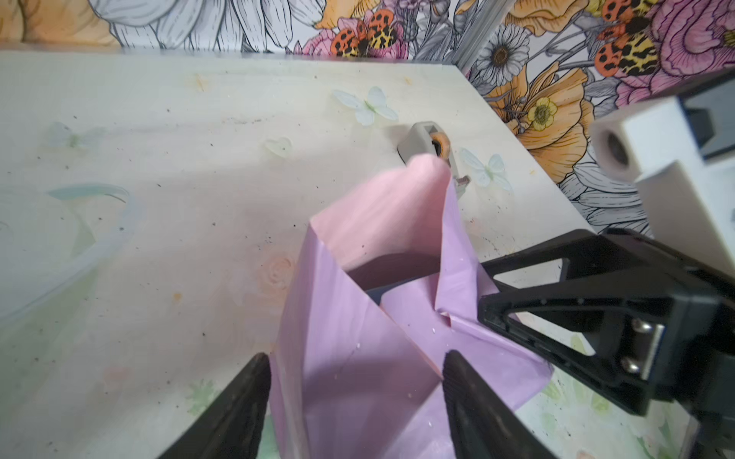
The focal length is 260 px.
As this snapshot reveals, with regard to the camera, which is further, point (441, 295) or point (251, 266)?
point (251, 266)

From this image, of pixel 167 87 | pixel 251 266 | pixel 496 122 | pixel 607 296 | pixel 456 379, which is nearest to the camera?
pixel 456 379

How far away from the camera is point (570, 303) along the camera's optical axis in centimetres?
13.0

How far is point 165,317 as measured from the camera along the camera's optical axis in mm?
212

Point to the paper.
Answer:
(349,302)

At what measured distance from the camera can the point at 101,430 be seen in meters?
0.172

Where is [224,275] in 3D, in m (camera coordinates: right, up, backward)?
(-0.125, -0.048, -0.242)

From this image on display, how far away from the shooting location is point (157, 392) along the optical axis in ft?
0.620

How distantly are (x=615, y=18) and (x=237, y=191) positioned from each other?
68.9cm

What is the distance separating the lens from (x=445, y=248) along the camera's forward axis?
14.4 cm

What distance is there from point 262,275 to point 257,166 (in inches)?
5.04

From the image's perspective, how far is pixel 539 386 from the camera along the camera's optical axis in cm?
14.4

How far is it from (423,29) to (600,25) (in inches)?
12.73

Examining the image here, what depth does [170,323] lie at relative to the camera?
0.211m

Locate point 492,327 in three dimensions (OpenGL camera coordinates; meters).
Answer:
(0.077, -0.057, -0.148)

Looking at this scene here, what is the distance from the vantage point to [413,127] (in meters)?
0.384

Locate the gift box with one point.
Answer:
(373, 293)

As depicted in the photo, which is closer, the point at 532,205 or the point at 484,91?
the point at 532,205

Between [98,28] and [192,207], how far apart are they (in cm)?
27.9
